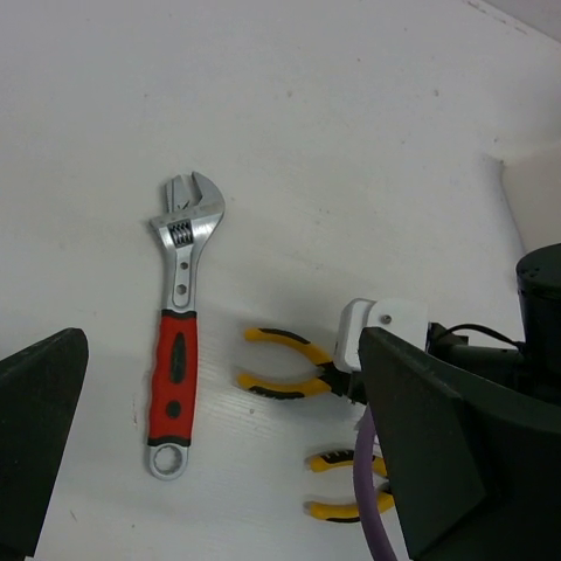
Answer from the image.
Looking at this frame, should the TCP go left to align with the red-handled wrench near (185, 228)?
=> Yes
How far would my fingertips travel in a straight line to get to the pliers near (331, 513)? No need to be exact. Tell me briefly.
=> I'd put it at 30 cm.
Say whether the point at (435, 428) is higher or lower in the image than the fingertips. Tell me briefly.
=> In the image, the point at (435, 428) appears lower than the fingertips.
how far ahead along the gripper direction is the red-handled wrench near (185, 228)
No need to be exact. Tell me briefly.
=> The red-handled wrench near (185, 228) is 20 cm ahead.
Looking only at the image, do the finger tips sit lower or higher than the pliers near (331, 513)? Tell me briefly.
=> The finger tips are higher in the image.
